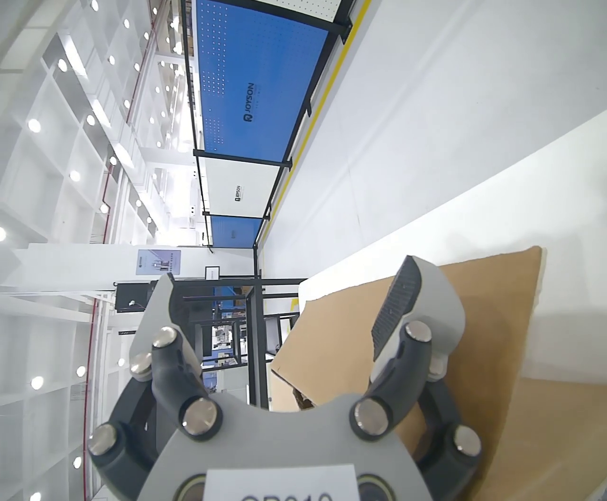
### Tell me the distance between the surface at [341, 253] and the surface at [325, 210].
approximately 1.6 ft

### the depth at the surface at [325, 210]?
approximately 6.9 ft

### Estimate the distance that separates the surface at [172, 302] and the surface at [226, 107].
approximately 8.2 ft

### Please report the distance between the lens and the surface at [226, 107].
approximately 6.9 ft

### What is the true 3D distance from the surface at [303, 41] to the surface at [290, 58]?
approximately 0.5 ft

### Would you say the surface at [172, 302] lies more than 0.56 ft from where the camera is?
no

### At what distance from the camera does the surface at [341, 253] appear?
approximately 6.0 ft

